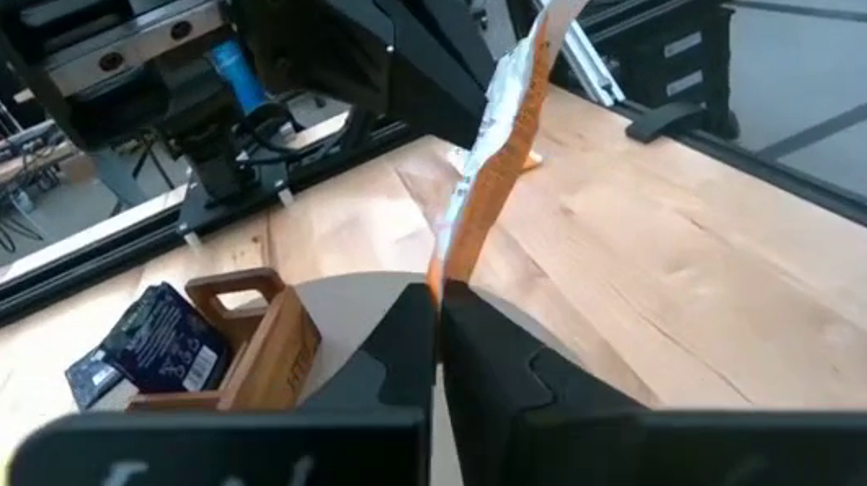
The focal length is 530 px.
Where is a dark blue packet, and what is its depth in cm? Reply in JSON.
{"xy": [168, 353], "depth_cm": 31.4}
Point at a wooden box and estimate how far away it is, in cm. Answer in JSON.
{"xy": [271, 333], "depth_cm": 30.3}
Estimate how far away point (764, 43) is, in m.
2.180
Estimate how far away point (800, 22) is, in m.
2.210
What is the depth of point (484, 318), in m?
0.086
